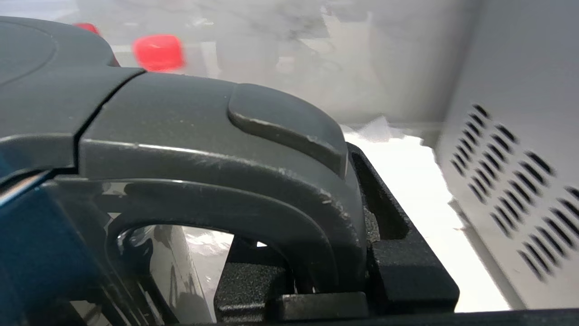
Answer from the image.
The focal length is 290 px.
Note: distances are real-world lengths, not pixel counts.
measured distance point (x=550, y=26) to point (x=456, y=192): 0.176 m
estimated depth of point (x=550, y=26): 0.192 m
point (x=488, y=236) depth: 0.268 m
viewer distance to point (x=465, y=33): 0.332 m
